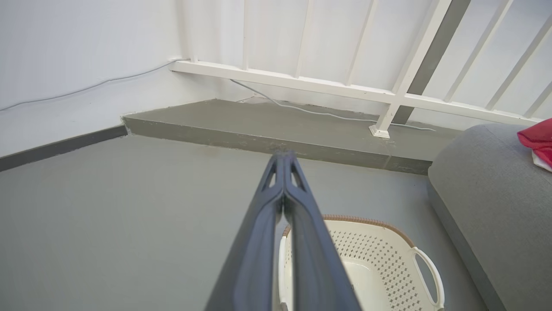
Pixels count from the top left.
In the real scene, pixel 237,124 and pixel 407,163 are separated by 68.5cm, point to point.
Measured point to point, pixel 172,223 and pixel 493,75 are 147.6cm apart.
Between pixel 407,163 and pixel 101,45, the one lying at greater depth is pixel 407,163.
